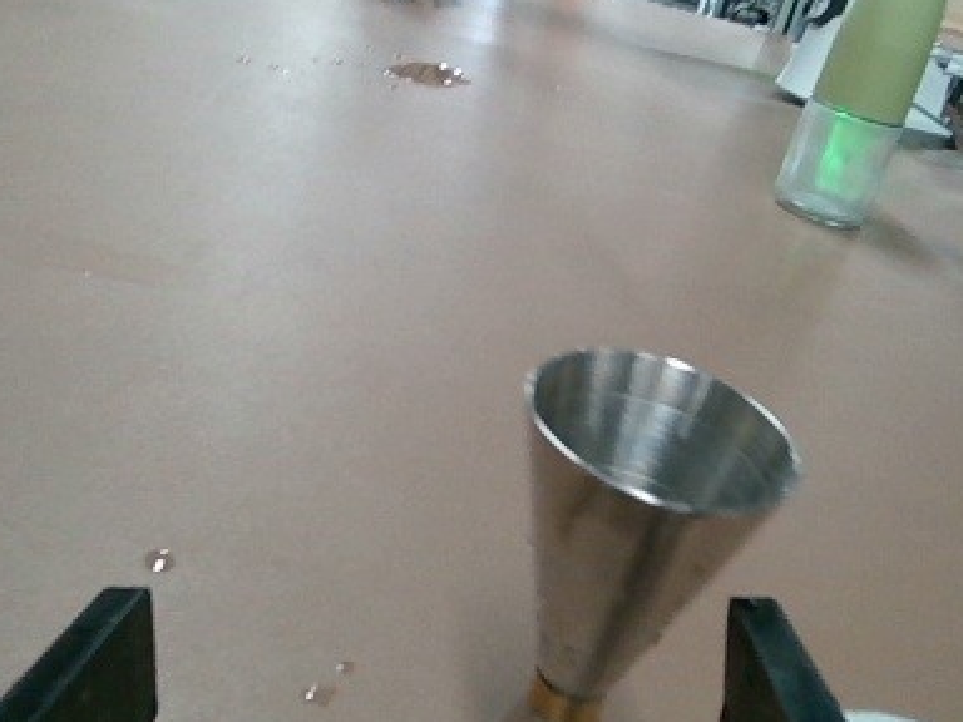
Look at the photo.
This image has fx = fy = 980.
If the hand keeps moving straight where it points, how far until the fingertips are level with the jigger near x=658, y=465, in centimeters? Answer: Something like 1.6 centimeters.
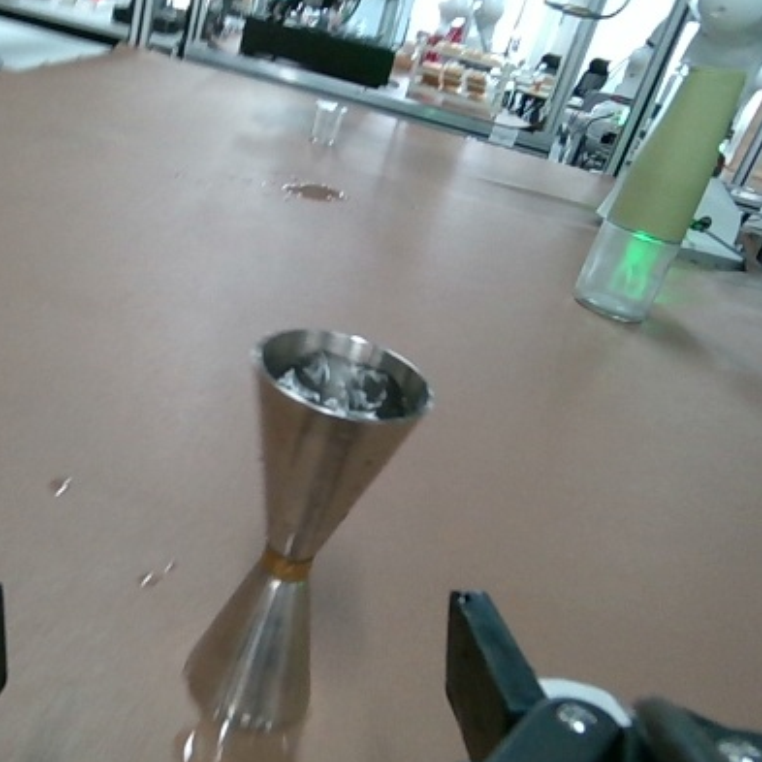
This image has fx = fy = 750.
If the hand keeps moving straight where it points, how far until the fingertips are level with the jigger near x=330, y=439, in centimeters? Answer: Something like 1.5 centimeters.
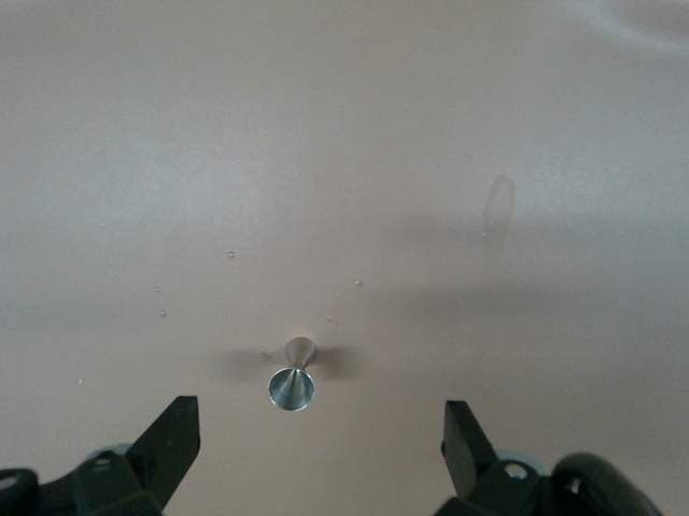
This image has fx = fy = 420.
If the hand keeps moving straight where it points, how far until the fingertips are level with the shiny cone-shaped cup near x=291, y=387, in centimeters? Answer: Something like 26.9 centimeters.
